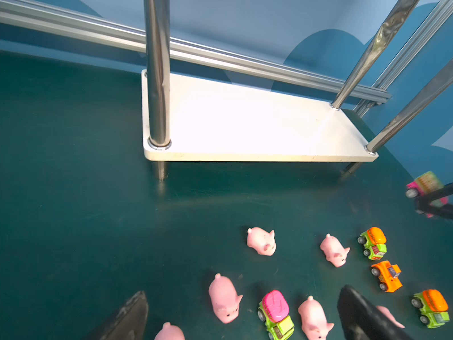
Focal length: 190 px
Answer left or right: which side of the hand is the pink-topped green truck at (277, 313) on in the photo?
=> Right
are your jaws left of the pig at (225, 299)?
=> No
